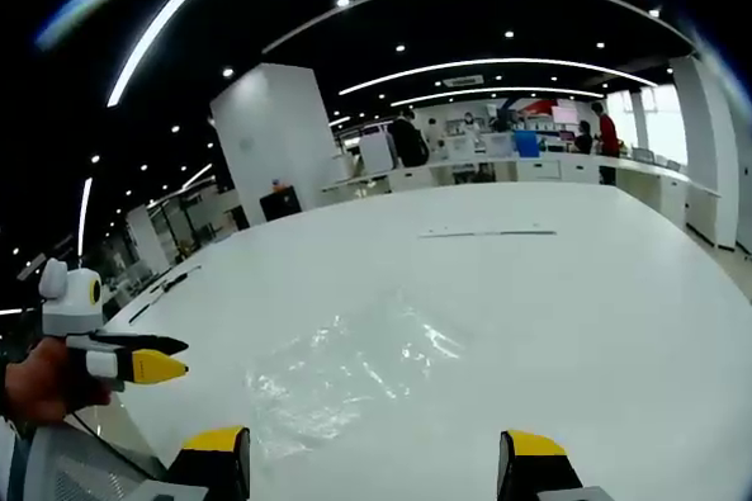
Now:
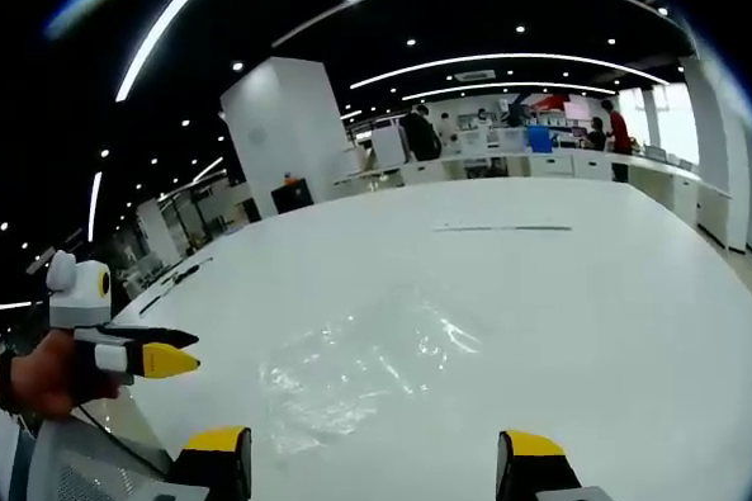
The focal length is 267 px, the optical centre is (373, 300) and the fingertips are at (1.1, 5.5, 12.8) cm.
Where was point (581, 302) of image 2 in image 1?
[566, 305]
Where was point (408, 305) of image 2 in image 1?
[393, 311]
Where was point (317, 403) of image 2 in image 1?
[303, 408]
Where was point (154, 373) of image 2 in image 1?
[143, 379]
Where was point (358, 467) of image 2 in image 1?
[343, 470]
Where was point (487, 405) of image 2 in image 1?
[474, 408]
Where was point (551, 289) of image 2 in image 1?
[536, 293]
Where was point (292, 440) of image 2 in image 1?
[279, 445]
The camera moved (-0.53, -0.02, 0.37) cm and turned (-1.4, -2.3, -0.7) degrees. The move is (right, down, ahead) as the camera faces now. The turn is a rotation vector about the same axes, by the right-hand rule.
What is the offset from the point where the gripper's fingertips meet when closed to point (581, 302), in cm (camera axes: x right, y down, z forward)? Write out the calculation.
In image 1: (566, 305)
Lens distortion: too large to triangulate
Estimated depth ≈ 24.2 cm
Right of the camera ≈ 24.2 cm
Down from the camera ≈ 0.2 cm
From the fingertips = (right, down, depth) - fingertips = (24.2, 0.2, 24.2) - (1.1, 5.5, 12.8) = (23.1, -5.3, 11.4) cm
Would the fingertips close on that exact spot? no
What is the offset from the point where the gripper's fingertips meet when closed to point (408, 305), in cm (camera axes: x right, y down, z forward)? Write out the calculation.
In image 1: (393, 311)
Lens distortion: small
With the camera's turn undone = (393, 311) rotated by (1.4, 2.3, 0.7) degrees = (404, 305)
Parallax in x = 404 - 408 = -4 px, too small to triangulate
Estimated depth ≈ 33.6 cm
Right of the camera ≈ 4.5 cm
Down from the camera ≈ 0.5 cm
From the fingertips = (right, down, depth) - fingertips = (4.5, 0.5, 33.6) - (1.1, 5.5, 12.8) = (3.4, -5.0, 20.8) cm
Would the fingertips close on that exact spot? no
